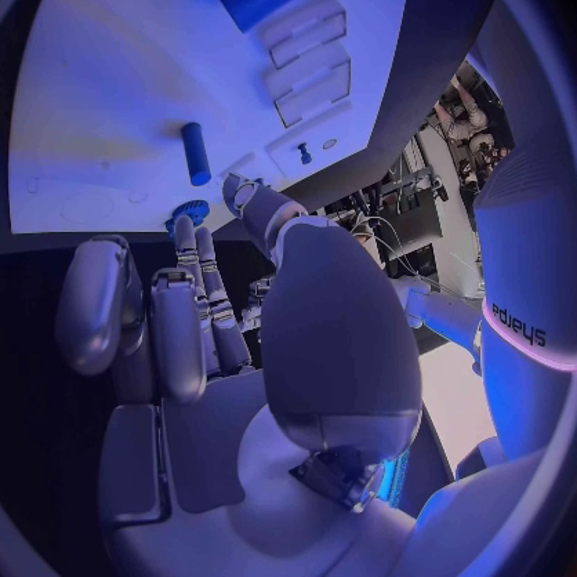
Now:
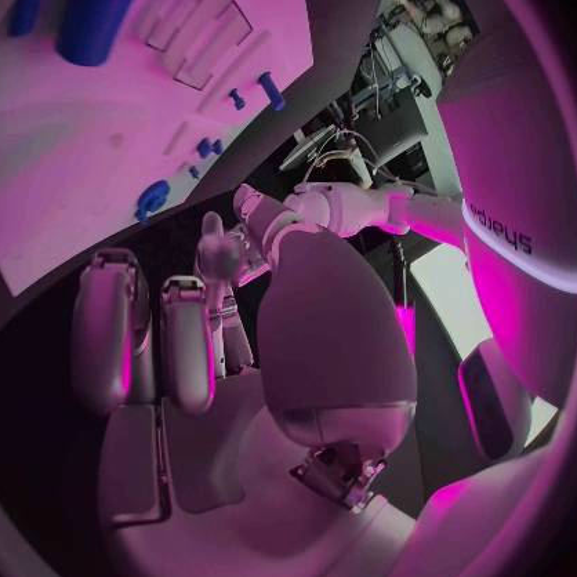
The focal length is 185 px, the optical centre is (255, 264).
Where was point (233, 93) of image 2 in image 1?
[303, 146]
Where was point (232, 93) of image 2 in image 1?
[301, 146]
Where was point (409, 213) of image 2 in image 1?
[424, 308]
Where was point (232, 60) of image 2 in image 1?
[314, 114]
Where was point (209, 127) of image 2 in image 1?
[267, 169]
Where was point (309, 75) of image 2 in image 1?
[358, 157]
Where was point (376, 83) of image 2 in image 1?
[400, 179]
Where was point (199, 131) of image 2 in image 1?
[258, 169]
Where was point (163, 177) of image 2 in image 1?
[208, 198]
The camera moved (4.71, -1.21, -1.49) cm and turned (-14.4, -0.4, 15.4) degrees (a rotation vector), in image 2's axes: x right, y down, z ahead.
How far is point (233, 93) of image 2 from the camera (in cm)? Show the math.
In image 1: (303, 146)
Lens distortion: too large to triangulate
Depth by eye ≈ 19.1 cm
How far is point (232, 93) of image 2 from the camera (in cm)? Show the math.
In image 1: (301, 146)
Lens distortion: too large to triangulate
Depth by eye ≈ 19.1 cm
